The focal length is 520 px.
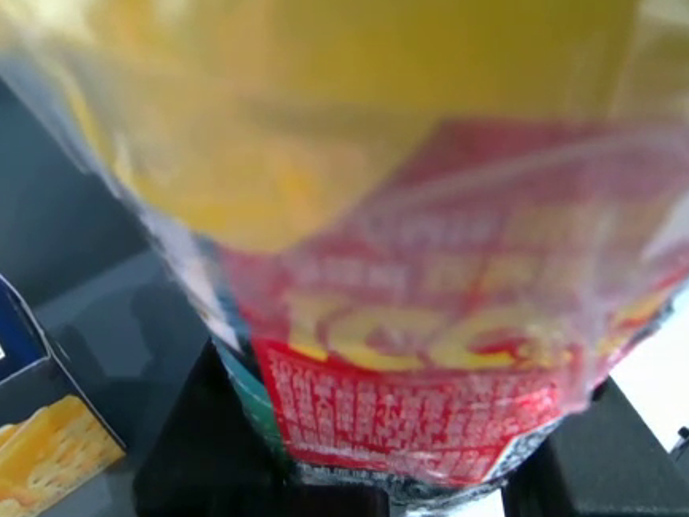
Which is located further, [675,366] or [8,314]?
[675,366]

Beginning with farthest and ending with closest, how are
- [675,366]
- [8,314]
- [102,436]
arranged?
[675,366], [102,436], [8,314]

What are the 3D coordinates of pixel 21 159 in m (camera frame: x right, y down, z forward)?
(-0.187, -0.057, 0.300)

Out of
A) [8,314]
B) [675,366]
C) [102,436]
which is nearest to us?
[8,314]

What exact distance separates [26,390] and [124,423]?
0.094 metres

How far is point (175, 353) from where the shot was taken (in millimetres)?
245

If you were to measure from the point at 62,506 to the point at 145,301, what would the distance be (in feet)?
0.315

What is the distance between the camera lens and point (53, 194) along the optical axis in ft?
0.950

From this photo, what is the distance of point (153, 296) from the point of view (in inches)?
10.24

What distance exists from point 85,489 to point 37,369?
0.324 feet

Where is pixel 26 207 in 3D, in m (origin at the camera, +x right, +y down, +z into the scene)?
(-0.174, -0.028, 0.282)

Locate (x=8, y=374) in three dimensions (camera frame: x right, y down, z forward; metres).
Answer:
(-0.086, 0.030, 0.132)

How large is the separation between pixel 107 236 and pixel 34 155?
0.078 m

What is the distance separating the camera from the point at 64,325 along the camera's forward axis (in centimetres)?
24.7

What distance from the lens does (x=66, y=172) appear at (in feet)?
0.983

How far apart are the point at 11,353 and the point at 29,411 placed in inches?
0.85

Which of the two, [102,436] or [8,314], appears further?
[102,436]

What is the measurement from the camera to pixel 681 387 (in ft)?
1.502

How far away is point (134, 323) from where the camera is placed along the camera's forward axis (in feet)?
0.824

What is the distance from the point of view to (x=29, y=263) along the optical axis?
26.4 cm

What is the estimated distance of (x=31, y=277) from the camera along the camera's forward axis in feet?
0.849
